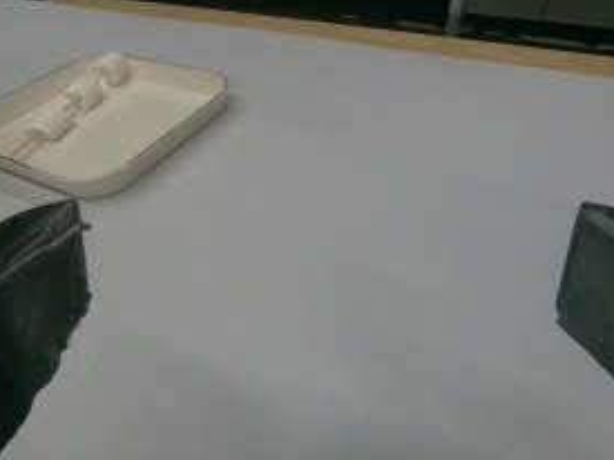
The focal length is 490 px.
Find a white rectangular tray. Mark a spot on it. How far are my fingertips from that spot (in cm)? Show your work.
Where the fingertips would meet: pixel (310, 220), depth ≈ 11.2 cm
White rectangular tray: pixel (155, 108), depth ≈ 36.0 cm
Ahead = object depth − fingertip depth = 36.0 − 11.2 = 24.8 cm
Right of the fingertips ≈ -9.5 cm
Down from the fingertips ≈ -6.8 cm
Straight-line distance = √(ahead² + right² + down²) = √(24.8² + (-9.5)² + (-6.8)²) = 27.4 cm
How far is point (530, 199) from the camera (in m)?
0.255
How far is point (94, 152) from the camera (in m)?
0.315
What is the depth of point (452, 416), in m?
0.166
